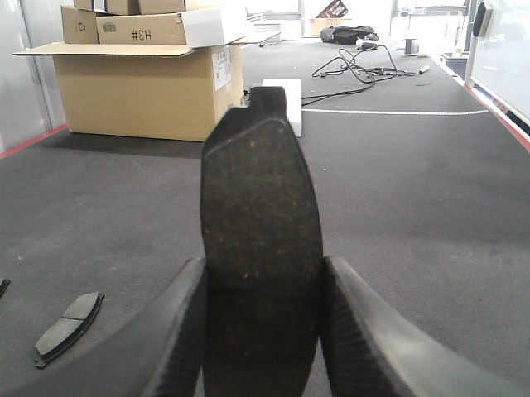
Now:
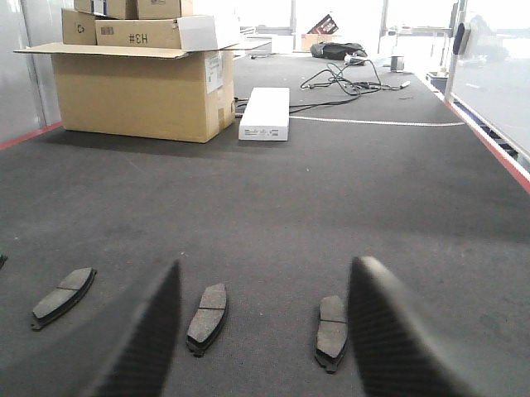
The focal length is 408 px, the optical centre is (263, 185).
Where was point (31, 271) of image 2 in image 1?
[35, 297]
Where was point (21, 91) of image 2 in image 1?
[24, 94]
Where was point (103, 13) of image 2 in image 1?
[104, 9]
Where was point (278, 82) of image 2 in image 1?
[289, 71]
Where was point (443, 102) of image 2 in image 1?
[463, 87]
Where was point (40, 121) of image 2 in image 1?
[45, 124]
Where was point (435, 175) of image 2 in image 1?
[462, 172]
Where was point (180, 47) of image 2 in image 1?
[185, 43]
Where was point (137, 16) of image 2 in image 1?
[140, 11]
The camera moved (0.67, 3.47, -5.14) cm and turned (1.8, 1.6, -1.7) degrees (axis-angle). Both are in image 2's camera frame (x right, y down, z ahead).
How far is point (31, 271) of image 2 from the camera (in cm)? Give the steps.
Match in image 1: (35, 297)
Lens distortion: small
With the camera's turn undone = (35, 297) rotated by (-1.8, -1.6, 1.7) degrees = (14, 306)
Disparity in y = 306 - 271 = 35 px
Pixels from centre = 306 - 185 = 121 px
Depth = (focal length * move down - pixels from centre * move ahead) / disparity = (408 * 3.47 - 121 * (-5.14)) / 35 = (1415.76 - (-621.94)) / 35 = 2037.7 / 35 = 58.2 cm
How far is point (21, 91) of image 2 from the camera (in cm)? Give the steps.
Match in image 1: (24, 94)
Lens distortion: small
With the camera's turn undone = (24, 94) rotated by (-1.8, -1.6, 1.7) degrees = (13, 99)
Disparity in x = 13 - 21 = -8 px, too small to triangulate
Depth ~ 123.4 cm
